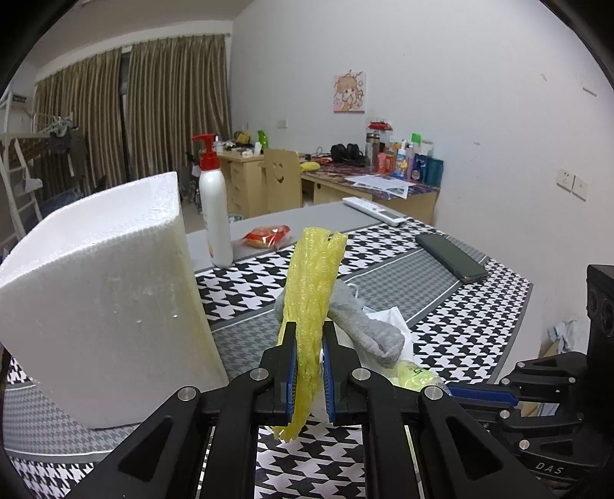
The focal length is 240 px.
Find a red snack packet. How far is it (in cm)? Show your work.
Location: (267, 235)
Edges: (243, 240), (287, 236)
Size in the image = √((287 − 243)² + (240 − 236)²) = 44 px
Actual size ≈ 7.7 cm
Distance = focal length × actual size / size in the image = 240 × 7.7 / 44 = 42.0 cm
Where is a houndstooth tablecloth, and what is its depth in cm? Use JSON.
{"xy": [461, 334], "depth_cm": 24.2}
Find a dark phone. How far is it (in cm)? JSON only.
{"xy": [451, 257], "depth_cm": 37.8}
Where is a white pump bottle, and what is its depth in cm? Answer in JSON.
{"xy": [215, 207], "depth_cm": 29.9}
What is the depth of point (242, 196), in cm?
185.3
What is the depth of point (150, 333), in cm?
11.1
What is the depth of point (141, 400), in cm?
12.8
